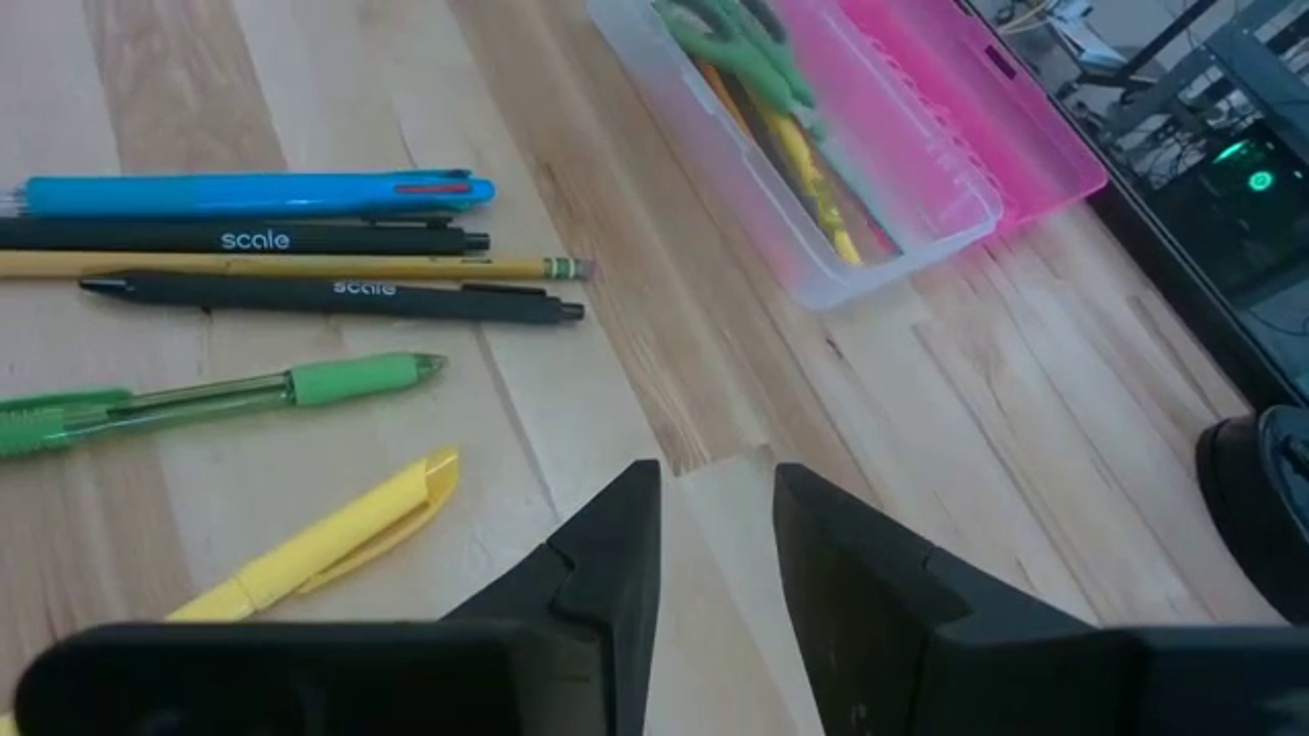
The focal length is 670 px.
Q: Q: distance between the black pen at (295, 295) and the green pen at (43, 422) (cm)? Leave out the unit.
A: 6.7
